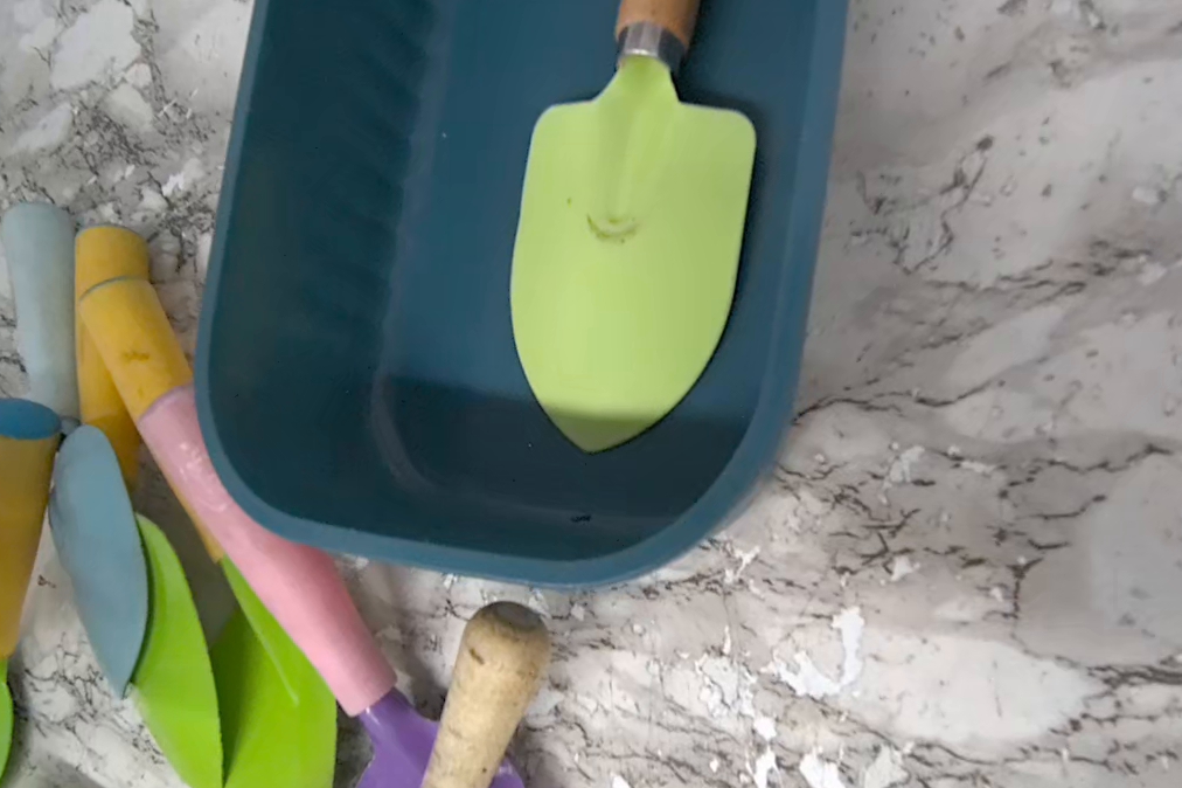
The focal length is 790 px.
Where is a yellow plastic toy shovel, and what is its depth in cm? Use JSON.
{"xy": [641, 164], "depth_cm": 22.6}
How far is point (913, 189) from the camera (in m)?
0.214
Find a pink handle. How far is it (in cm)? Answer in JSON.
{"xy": [291, 573], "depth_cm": 22.0}
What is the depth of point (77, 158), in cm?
35.2
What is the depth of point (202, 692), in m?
0.262
